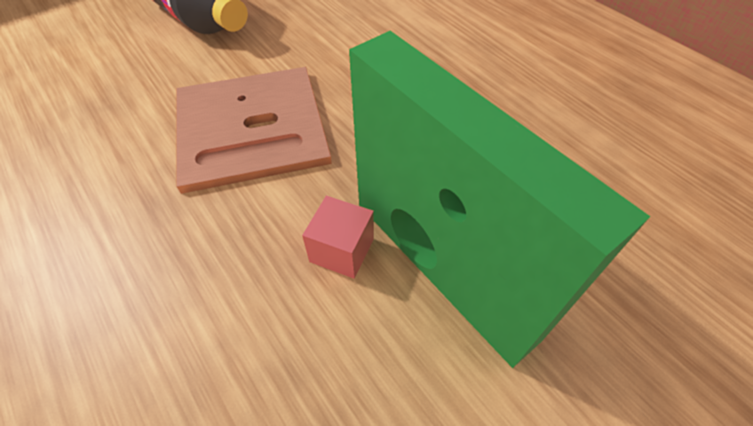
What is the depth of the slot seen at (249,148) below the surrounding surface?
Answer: 0.4 centimeters.
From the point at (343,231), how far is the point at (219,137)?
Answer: 15.6 centimeters.
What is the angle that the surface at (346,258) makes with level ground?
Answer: 90 degrees.
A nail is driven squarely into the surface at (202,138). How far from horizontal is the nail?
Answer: 90 degrees.
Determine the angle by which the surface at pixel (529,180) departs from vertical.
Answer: 90 degrees.
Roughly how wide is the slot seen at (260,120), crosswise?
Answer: 1.5 centimeters.
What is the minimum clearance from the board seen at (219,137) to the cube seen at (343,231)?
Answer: 5.8 centimeters.
